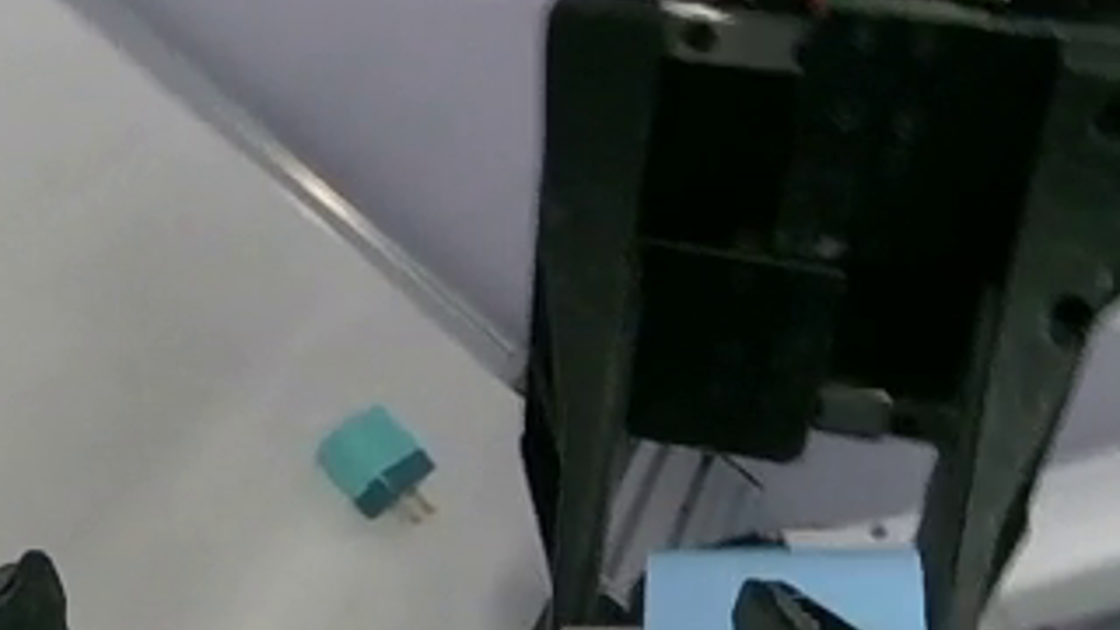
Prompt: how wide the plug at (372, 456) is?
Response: Looks like 1.8 in.

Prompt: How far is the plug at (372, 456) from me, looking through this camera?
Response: 26.6 in, roughly.

